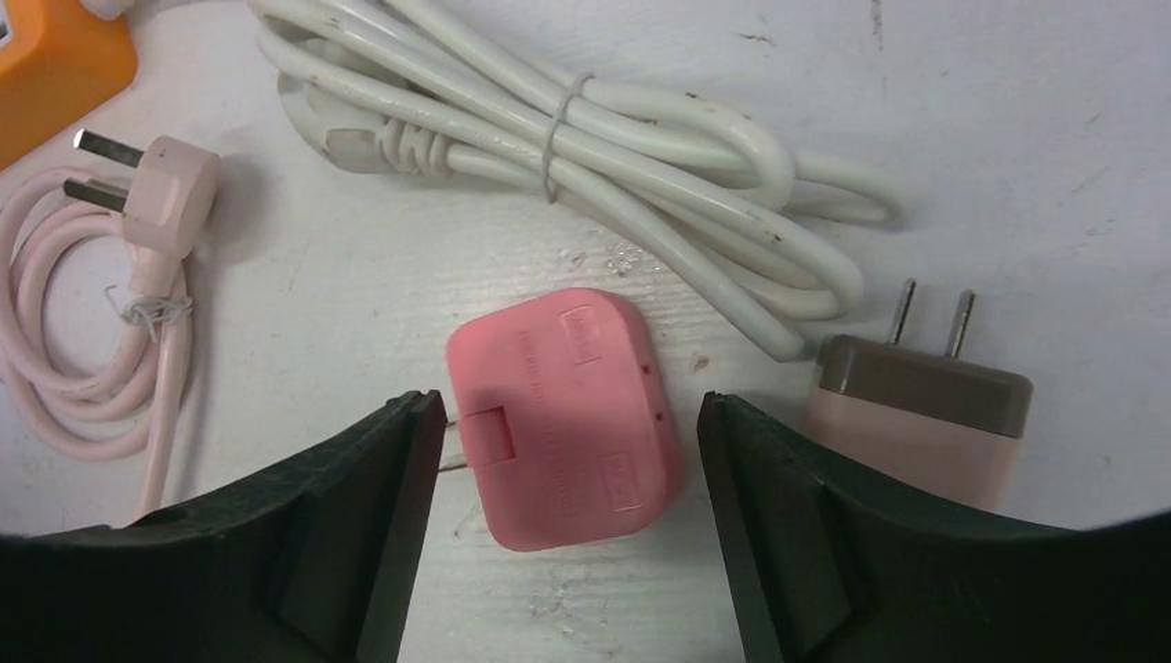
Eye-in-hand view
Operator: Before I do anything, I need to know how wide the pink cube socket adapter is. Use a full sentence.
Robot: The width of the pink cube socket adapter is 0.057 m.
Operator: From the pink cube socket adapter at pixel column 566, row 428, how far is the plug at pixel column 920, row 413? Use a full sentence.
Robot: The segment joining the pink cube socket adapter at pixel column 566, row 428 and the plug at pixel column 920, row 413 has a length of 0.083 m.
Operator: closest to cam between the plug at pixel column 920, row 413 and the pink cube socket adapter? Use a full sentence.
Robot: Of the two, the plug at pixel column 920, row 413 and the pink cube socket adapter, the one nearest the camera is the plug.
